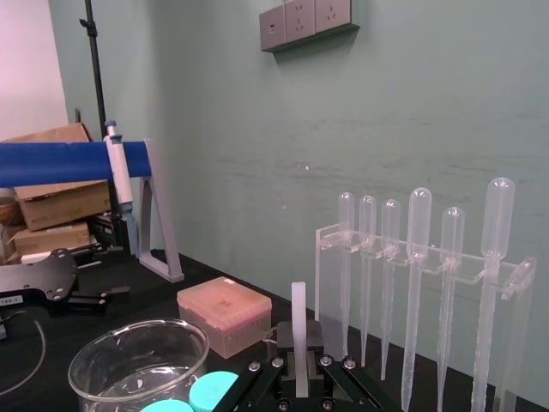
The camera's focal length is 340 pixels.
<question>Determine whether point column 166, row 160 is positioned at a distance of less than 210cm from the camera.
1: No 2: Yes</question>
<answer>2</answer>
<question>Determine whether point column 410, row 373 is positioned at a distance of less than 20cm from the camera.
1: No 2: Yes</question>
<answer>1</answer>
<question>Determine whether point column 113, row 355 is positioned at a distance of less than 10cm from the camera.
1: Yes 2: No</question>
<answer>2</answer>
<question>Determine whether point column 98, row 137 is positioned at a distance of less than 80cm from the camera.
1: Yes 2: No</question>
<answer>2</answer>
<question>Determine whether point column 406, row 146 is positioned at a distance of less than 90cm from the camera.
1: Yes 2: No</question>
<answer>1</answer>
